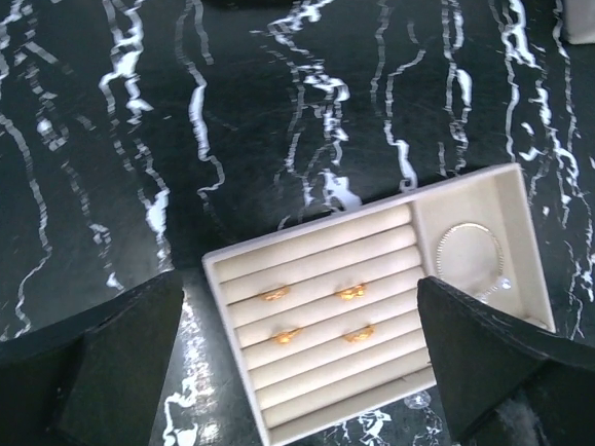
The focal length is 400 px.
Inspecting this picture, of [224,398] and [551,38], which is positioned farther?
[551,38]

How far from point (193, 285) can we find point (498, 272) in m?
0.23

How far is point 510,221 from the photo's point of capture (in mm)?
301

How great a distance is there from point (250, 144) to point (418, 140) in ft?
0.41

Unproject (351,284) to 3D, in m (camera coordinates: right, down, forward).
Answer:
(0.038, 0.042, 0.276)

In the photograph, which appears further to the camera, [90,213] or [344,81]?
[344,81]

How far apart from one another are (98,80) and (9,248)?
118 millimetres

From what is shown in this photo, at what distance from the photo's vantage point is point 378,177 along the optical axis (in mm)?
292

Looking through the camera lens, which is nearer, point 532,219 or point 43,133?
point 43,133

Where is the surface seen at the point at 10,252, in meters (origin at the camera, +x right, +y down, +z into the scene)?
(-0.178, 0.018, 0.250)

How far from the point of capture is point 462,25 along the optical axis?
300 millimetres

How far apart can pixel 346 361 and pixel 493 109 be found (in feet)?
0.73

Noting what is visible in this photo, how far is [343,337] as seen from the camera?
0.27m

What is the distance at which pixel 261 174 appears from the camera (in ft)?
0.91

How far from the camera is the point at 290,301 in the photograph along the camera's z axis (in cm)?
26.8

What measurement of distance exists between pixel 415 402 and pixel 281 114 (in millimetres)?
239

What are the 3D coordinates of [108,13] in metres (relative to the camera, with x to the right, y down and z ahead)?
(-0.119, -0.131, 0.255)

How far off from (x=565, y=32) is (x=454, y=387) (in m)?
0.33

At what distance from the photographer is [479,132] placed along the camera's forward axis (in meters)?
0.31

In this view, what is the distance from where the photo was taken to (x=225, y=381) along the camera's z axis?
0.909 feet

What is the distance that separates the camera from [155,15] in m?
0.26
